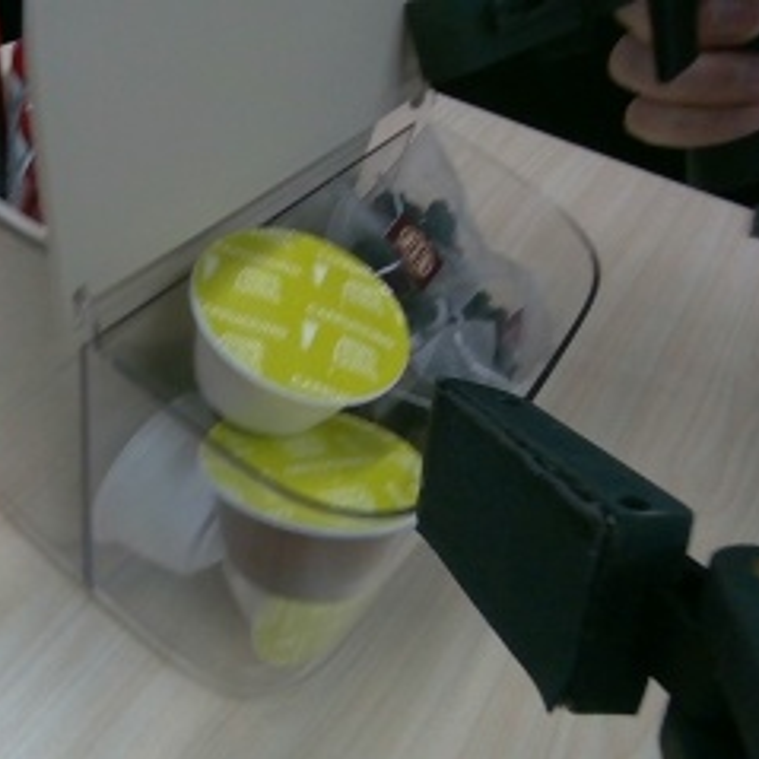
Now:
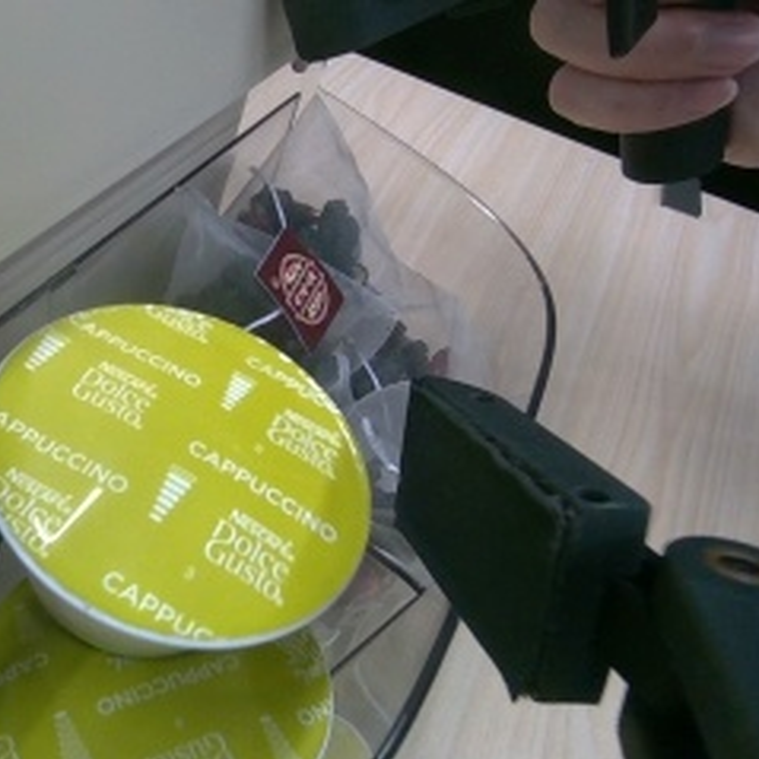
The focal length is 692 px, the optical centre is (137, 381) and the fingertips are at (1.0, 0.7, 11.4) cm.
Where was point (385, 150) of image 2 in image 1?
[493, 173]
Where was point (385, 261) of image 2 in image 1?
[475, 243]
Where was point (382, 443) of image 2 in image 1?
[470, 350]
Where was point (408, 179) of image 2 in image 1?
[511, 196]
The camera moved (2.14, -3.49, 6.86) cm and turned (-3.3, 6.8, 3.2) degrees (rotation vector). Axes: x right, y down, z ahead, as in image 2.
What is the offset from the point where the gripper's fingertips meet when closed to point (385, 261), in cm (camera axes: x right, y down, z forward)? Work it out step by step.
Same point in image 1: (475, 243)
Lens distortion: small
Without the rotation = (475, 243) rotated by (3.3, -6.8, -3.2) degrees = (373, 193)
Disparity in y = 193 - 261 = -68 px
Pixels from centre = 193 - 381 = -188 px
Depth = (focal length · move down - pixels from centre · move ahead) / disparity = (692 · (-3.49) - (-188) · 6.86) / (-68) = (-2415.08 - (-1289.68)) / (-68) = -1125.4 / (-68) = 16.6 cm
Right of the camera = (x - centre x) · depth / focal length = (385 - 137) · 16.6 / 692 = 5.9 cm
Down from the camera = (y - centre y) · depth / focal length = (261 - 381) · 16.6 / 692 = -2.9 cm
Offset = (right, down, depth) - fingertips = (5.9, -2.9, 16.6) - (1.0, 0.7, 11.4) = (4.9, -3.6, 5.2) cm
Is that point where the fingertips would close? no
